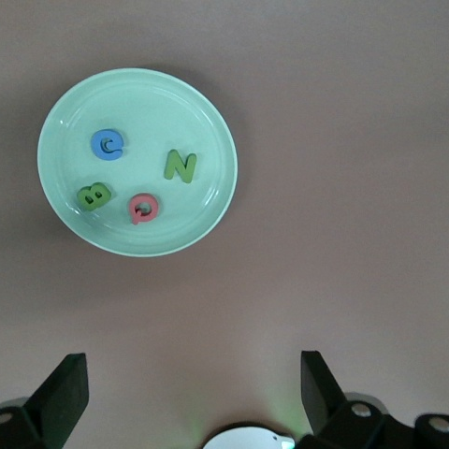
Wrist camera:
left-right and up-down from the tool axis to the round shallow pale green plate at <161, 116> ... left 0.04 meters, then up 0.15 meters
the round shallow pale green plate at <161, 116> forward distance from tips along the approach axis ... 0.22 meters
